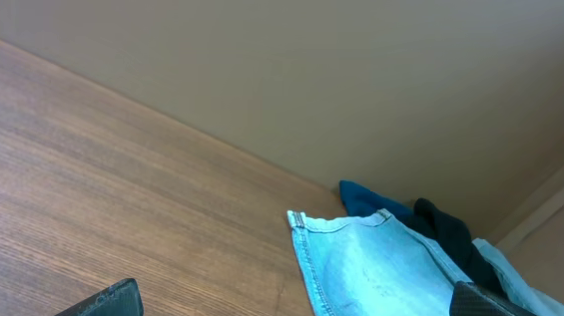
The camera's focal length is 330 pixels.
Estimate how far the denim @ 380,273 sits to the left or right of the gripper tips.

Looks like 0.101 m right.

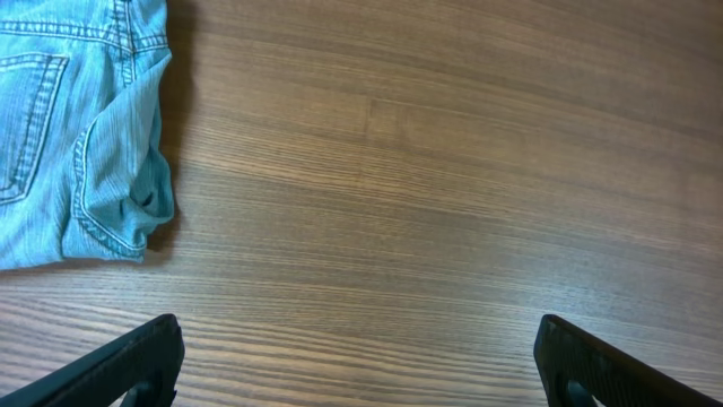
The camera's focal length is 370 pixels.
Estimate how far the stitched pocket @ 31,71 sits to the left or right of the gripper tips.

Looks like 0.228 m left.

